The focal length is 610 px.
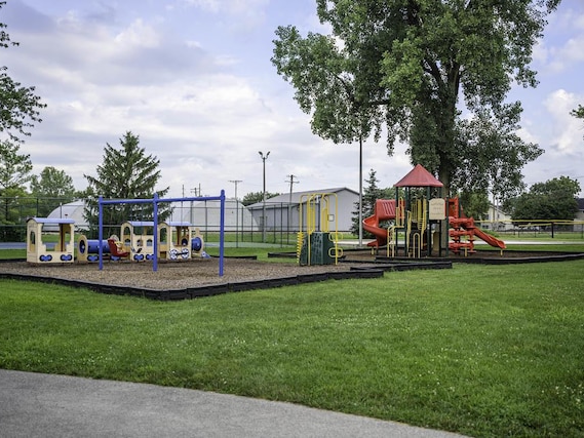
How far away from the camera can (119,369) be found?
20.8ft

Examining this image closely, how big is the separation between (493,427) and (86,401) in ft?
11.3

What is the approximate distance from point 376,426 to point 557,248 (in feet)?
93.6

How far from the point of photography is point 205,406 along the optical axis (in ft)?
17.2

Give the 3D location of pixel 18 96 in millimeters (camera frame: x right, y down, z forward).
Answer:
(-11161, -4993, 24626)

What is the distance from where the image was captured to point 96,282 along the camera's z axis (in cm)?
1276

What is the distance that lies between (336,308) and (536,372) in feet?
13.5

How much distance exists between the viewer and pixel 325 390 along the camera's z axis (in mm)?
5551

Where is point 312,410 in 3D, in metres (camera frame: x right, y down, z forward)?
(0.17, 1.62, 5.13)

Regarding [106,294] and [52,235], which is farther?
[52,235]

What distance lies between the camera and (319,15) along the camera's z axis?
30524mm

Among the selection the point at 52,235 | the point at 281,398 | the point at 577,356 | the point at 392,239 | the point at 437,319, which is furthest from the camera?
the point at 52,235

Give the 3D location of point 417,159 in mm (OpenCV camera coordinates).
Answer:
(5334, -2537, 26066)

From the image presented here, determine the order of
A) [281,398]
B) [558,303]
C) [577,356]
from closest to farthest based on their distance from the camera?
[281,398], [577,356], [558,303]

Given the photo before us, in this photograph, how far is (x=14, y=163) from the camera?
26.6 metres

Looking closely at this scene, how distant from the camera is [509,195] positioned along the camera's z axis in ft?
95.2

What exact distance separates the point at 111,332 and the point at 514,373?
4.94 meters

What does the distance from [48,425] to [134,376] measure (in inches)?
55.8

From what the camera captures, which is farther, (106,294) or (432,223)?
(432,223)

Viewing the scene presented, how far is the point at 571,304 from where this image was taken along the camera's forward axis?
33.6 ft

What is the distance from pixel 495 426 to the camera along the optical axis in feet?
15.8

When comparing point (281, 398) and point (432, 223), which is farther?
point (432, 223)

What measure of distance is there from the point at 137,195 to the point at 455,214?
25.3m
